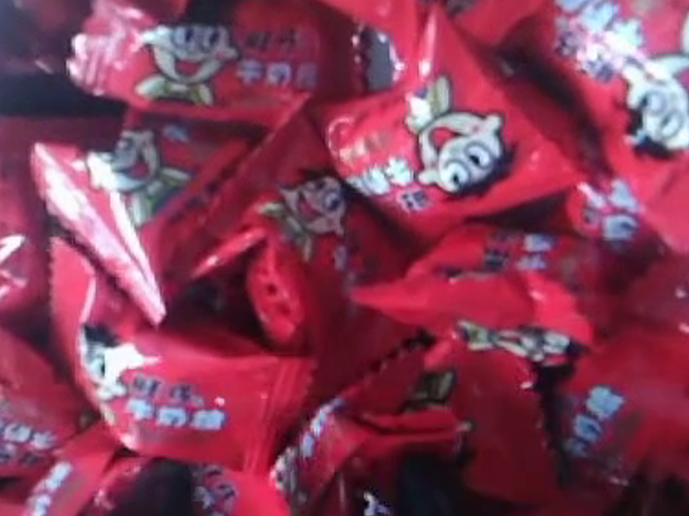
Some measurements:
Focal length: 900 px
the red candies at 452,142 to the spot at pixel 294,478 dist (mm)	52
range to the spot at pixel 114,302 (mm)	127
